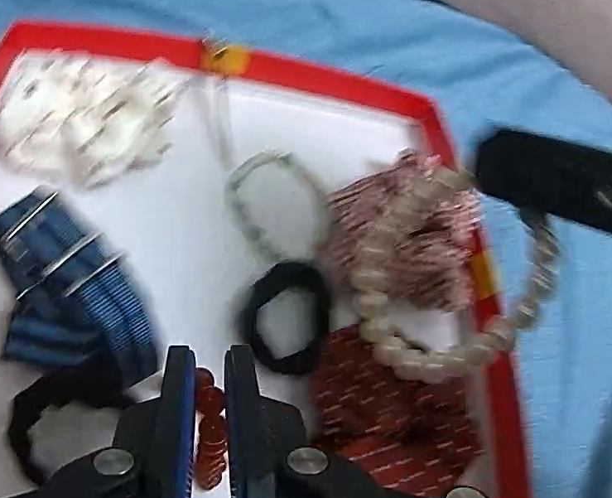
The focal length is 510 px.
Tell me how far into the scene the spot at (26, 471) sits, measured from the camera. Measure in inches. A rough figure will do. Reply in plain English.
Along the camera's viewing axis, the spot at (26, 471) is 6in out.

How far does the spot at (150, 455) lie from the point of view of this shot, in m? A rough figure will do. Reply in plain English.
The spot at (150, 455) appears at a camera distance of 0.08m.

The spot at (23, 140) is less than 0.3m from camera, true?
Yes.

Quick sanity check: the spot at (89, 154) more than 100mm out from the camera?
Yes.

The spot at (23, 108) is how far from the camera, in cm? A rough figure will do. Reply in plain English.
Looking through the camera, the spot at (23, 108) is about 18cm away.

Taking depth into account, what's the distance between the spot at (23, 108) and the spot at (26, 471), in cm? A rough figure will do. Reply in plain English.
Measured point to point, the spot at (23, 108) and the spot at (26, 471) are 14cm apart.

